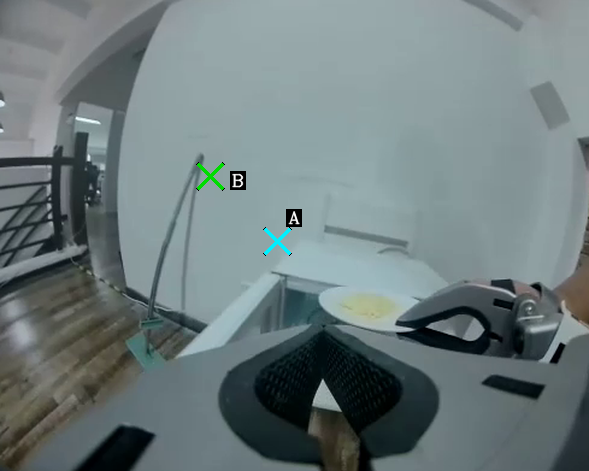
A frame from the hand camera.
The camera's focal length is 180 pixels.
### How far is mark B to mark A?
About 392 millimetres.

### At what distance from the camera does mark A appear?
About 697 millimetres.

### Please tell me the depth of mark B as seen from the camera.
About 718 millimetres.

